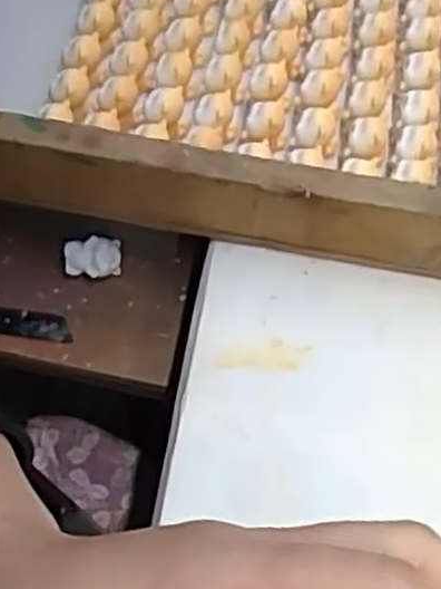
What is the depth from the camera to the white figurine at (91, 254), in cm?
46.2
